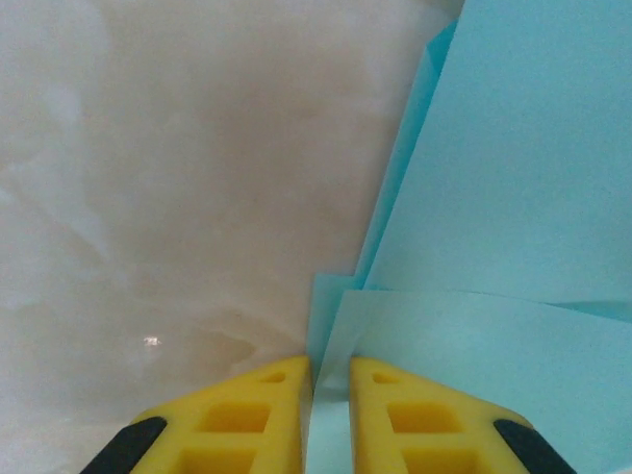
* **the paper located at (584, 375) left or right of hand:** right
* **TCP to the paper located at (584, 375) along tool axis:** 0.5 centimetres
